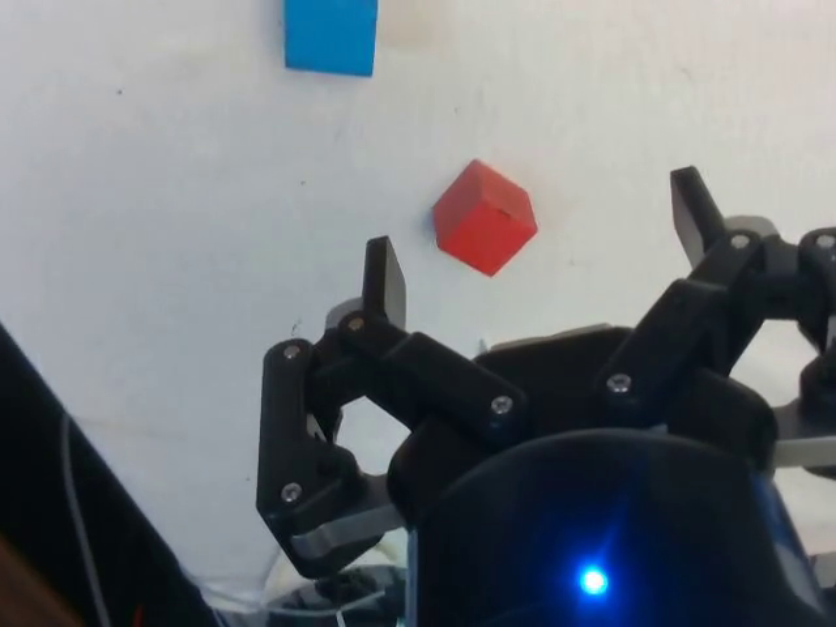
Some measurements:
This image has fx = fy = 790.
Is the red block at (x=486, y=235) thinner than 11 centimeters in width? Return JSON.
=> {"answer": true}
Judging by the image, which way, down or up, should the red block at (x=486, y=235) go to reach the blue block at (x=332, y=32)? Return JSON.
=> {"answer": "up"}
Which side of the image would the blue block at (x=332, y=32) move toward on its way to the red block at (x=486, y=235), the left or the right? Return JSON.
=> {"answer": "right"}
